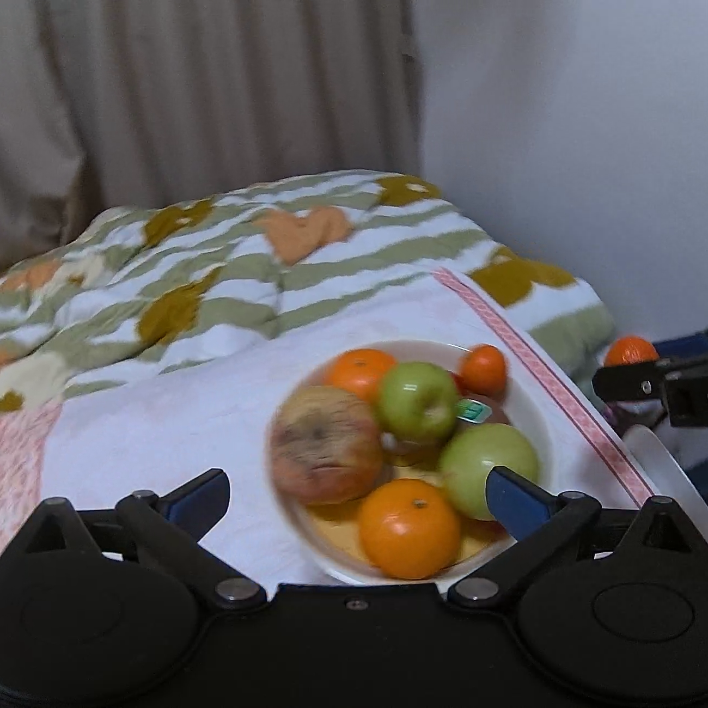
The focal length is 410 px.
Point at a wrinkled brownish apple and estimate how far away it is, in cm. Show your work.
Position in the image: (323, 443)
Opposite edges: (321, 386), (328, 503)
Size in pixels = √((328 − 321)² + (503 − 386)²) = 117 px
Actual size ≈ 7.0 cm
Depth = focal length × actual size ÷ size in pixels = 410 × 7.0 ÷ 117 = 24.5 cm
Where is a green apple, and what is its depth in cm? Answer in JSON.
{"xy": [487, 446], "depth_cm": 20.7}
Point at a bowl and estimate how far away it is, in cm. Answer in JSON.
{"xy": [327, 529], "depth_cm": 25.2}
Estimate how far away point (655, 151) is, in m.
0.50
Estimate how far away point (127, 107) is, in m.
0.90
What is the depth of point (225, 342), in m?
0.61
